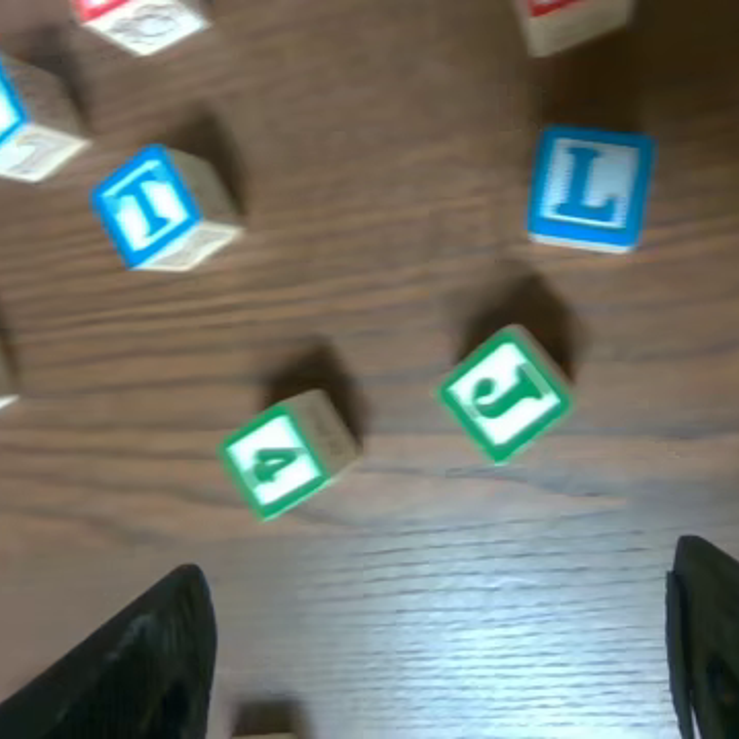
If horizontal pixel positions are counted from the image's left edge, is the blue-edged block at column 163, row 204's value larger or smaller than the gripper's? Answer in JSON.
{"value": "smaller"}
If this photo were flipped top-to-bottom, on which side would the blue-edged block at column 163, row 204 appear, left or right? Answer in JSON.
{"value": "left"}
